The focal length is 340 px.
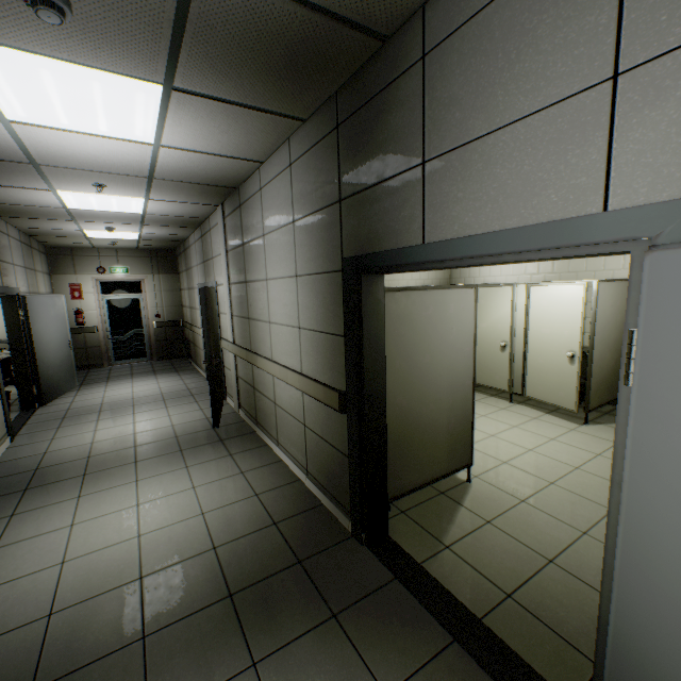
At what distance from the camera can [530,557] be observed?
2477mm

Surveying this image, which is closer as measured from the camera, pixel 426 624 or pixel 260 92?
pixel 426 624

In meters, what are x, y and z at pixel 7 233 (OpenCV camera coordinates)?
(-5.71, -1.84, 5.84)

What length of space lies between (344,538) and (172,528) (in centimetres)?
148

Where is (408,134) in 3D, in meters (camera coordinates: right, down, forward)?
(0.36, -1.09, 1.81)

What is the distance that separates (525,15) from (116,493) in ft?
15.1

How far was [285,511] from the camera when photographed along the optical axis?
309 centimetres

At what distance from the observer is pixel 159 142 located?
9.80 ft

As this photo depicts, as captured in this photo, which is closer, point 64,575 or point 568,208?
point 568,208

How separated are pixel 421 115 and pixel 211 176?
2.95m

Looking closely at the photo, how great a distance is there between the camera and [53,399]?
6.59 m

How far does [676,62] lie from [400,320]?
194 centimetres

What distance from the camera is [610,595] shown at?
1.22 metres

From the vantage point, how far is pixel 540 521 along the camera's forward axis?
284 centimetres

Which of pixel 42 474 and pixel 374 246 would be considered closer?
pixel 374 246

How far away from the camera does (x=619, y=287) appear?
4773 mm

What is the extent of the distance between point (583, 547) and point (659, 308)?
8.16 ft

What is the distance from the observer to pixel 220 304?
597cm

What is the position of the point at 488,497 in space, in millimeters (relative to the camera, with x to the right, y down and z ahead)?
(1388, 1467, 3184)

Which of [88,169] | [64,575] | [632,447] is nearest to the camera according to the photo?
[632,447]

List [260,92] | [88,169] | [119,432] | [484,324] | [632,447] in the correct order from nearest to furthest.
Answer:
1. [632,447]
2. [260,92]
3. [88,169]
4. [119,432]
5. [484,324]

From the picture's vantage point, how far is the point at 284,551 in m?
2.61

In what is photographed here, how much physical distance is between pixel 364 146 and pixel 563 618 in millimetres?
3094
